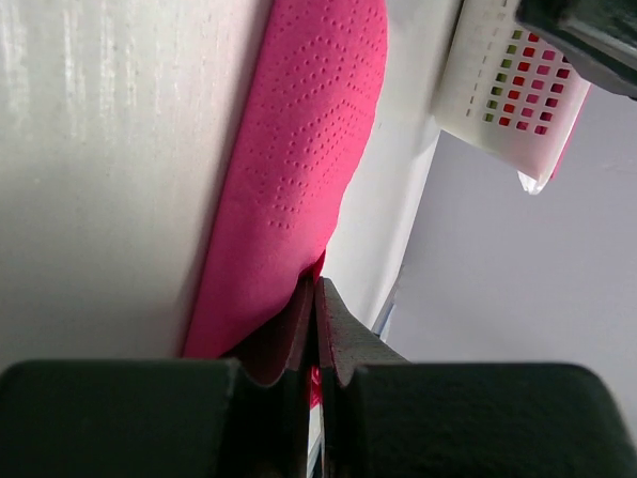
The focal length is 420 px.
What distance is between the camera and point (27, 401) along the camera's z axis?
3.2 cm

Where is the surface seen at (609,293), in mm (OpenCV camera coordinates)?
(428, 80, 610)

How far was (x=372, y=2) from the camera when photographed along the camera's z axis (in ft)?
0.283

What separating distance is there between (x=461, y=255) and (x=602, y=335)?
23.8 cm

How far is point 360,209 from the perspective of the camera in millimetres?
256

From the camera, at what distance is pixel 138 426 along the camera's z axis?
3.1 centimetres

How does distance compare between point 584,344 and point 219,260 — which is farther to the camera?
point 584,344

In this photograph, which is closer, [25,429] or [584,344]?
[25,429]

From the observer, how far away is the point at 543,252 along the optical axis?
62.7 centimetres

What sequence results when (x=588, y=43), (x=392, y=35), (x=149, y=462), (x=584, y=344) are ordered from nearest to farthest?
(x=149, y=462) < (x=588, y=43) < (x=392, y=35) < (x=584, y=344)

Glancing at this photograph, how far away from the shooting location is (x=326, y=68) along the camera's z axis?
8.7cm

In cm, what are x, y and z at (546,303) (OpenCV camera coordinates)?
(35.4, 10.0, 64.6)

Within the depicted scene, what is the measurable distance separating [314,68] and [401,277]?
659 mm

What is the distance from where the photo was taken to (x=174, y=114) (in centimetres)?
7.3

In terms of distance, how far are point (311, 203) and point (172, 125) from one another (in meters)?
0.037

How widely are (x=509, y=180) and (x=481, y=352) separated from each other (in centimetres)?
29.3

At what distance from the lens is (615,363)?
63.4 cm

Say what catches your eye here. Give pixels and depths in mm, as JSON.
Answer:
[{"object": "pink paper", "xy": [305, 157], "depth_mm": 92}]
